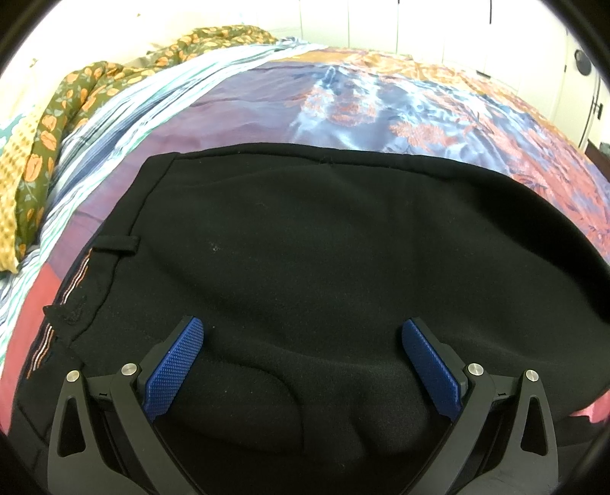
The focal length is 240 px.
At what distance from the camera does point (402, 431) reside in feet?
0.20

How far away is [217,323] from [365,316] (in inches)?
2.69

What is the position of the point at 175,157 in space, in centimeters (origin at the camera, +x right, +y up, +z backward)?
(-11.7, 8.7, -18.3)

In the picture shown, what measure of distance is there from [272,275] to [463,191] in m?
0.15

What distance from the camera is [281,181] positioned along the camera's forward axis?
0.492ft

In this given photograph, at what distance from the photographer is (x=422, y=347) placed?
0.08 metres

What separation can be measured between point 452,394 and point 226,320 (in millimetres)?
98

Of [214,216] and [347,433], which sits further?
[214,216]

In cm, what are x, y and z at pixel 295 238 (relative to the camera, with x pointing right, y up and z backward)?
(-0.3, 0.7, -12.4)

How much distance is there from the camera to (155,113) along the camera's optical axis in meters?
0.28

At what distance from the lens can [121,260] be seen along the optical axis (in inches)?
4.91

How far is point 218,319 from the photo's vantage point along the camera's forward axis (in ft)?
0.34

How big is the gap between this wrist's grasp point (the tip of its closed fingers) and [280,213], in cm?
5.9

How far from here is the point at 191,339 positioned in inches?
3.39

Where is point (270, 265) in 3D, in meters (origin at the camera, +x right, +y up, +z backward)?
(-0.015, -0.007, -0.115)

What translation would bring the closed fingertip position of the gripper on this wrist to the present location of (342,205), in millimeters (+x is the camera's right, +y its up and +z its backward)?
(25, 63, -7)

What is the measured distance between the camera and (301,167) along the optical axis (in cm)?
15.8

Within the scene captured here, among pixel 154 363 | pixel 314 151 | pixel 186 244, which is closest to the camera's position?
pixel 154 363

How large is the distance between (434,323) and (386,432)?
0.06 metres

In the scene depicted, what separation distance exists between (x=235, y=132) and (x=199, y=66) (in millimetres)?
389

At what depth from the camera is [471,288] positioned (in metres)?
0.10

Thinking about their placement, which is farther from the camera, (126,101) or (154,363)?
(126,101)

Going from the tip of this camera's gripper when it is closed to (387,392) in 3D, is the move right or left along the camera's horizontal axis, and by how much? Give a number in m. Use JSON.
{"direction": "right", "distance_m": 0.033}

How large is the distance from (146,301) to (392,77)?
0.58m

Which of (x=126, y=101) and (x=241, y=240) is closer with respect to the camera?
(x=241, y=240)

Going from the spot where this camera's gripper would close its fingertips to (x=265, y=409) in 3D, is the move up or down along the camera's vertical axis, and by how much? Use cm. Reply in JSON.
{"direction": "down", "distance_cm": 2.6}

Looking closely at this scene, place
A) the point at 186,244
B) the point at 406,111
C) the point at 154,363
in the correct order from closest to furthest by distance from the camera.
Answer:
the point at 154,363 → the point at 186,244 → the point at 406,111
